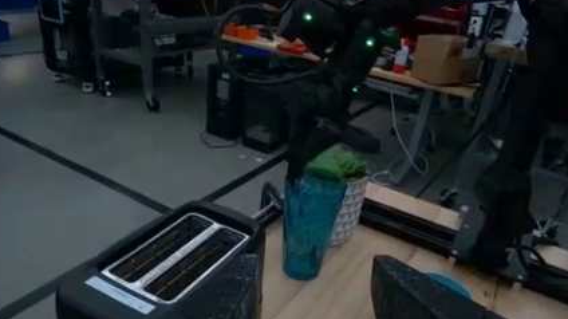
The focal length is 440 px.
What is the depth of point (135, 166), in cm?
276.4
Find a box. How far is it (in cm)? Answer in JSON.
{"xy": [442, 67], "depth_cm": 259.6}
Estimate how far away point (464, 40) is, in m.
2.57
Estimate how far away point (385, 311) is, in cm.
9.6
